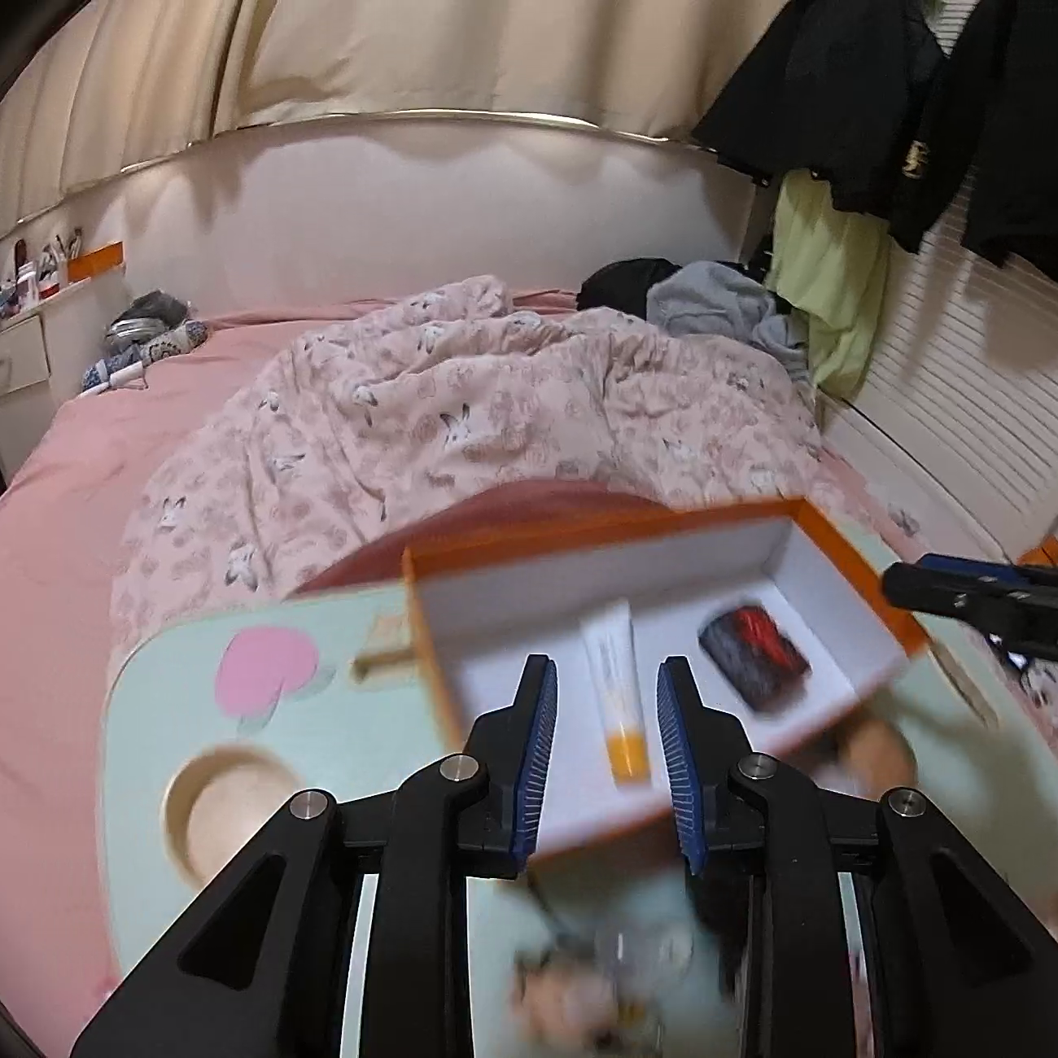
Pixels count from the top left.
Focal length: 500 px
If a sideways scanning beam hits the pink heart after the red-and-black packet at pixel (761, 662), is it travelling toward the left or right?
left
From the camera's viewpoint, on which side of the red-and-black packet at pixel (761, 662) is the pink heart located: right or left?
left
